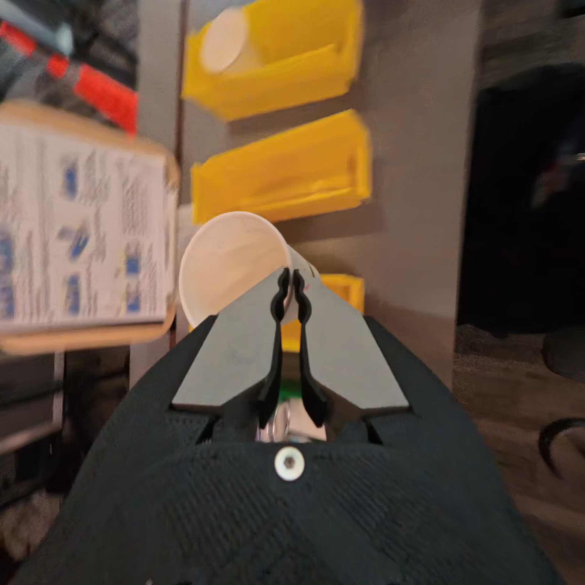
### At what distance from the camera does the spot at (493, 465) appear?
That's 5.4 cm.

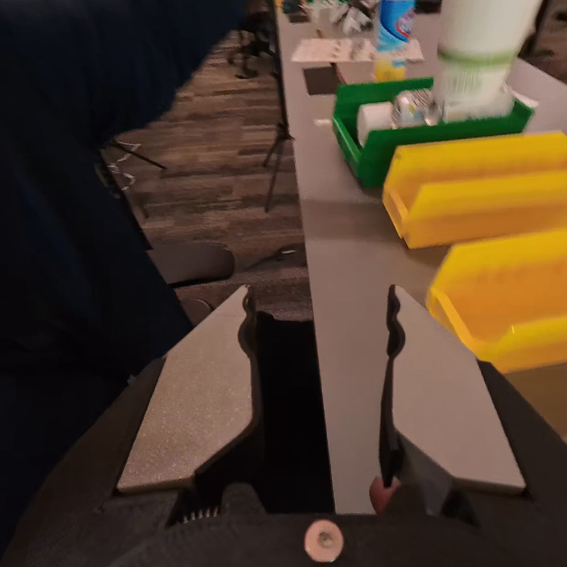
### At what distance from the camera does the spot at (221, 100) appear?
That's 333.8 cm.

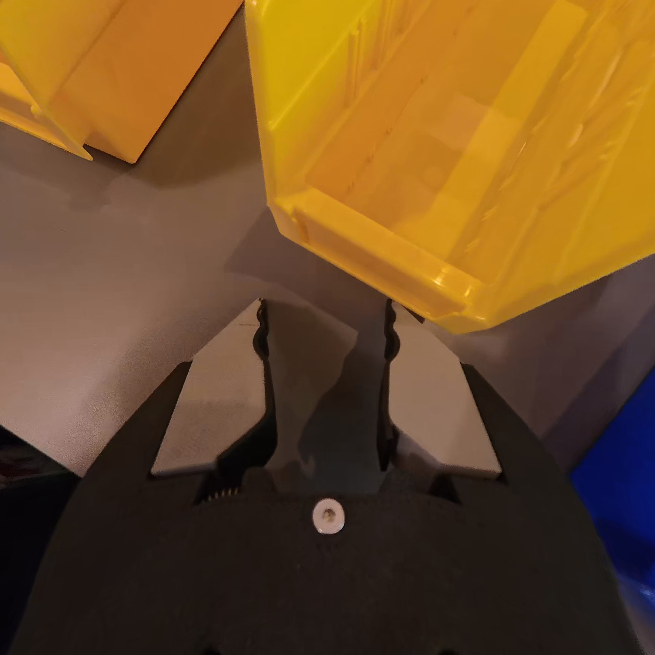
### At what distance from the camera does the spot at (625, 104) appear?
That's 9.8 cm.

